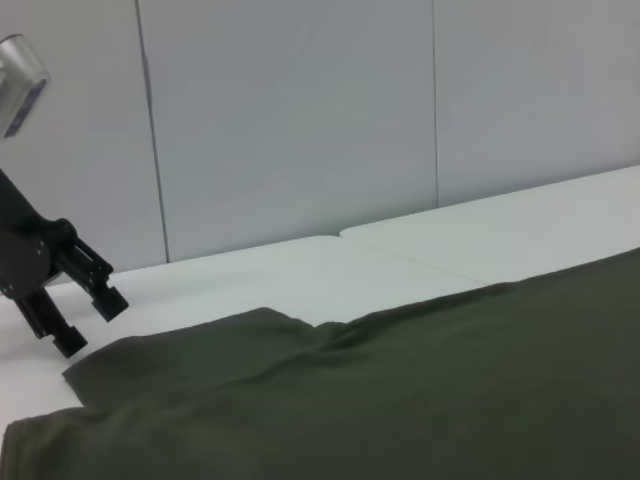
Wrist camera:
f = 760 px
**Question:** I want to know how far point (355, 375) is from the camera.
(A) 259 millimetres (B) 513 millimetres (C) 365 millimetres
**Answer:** B

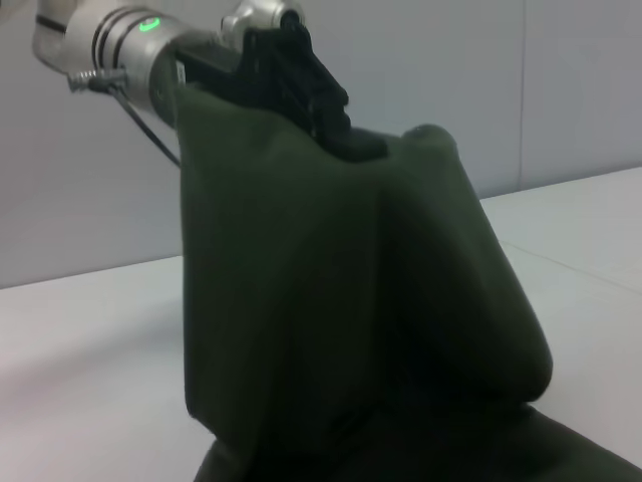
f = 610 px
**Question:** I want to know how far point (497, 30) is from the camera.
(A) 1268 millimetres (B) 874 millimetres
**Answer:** B

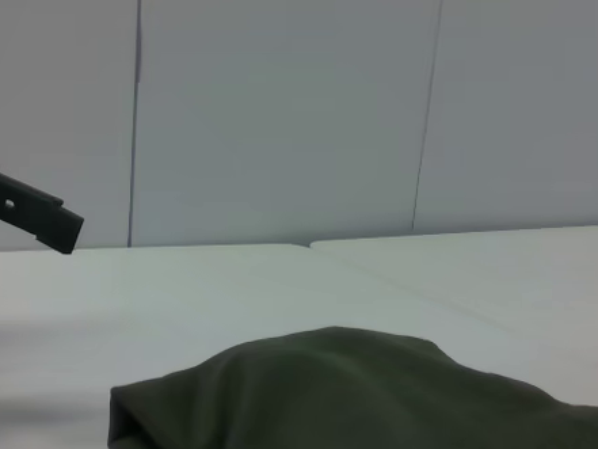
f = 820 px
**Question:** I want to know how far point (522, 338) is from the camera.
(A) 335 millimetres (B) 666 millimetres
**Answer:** B

